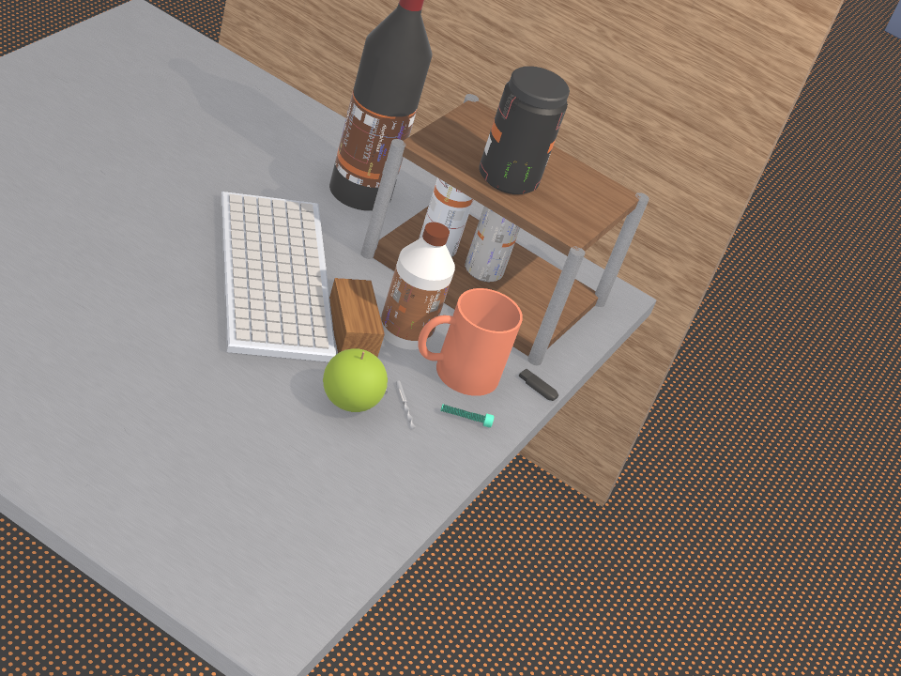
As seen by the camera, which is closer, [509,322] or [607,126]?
[509,322]

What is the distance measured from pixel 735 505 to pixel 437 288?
1.136 metres

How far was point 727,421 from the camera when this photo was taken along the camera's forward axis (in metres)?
2.936

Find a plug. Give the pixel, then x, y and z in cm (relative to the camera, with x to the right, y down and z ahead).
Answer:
(539,385), at (11.0, 5.9, 188.0)

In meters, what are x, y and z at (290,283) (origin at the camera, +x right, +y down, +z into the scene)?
(-0.199, -0.068, 1.895)

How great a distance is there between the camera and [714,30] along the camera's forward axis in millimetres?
2146

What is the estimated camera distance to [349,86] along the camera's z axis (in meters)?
2.536

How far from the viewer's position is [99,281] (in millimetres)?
1832

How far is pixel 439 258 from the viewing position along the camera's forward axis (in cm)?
181.1

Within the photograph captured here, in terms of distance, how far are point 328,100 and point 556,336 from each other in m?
0.812

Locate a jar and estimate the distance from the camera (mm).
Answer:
(524, 130), 1804 mm

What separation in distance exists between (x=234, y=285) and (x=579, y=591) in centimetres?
93.6

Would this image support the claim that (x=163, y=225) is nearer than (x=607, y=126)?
Yes

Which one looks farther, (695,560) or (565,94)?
(695,560)

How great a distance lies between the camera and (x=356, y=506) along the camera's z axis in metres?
1.664

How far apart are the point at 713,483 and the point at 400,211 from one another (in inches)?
39.05

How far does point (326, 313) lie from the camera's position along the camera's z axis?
6.143 ft

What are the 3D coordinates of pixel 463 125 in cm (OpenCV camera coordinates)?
(1.6, -27.4, 196.1)

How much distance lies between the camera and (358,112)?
1990mm
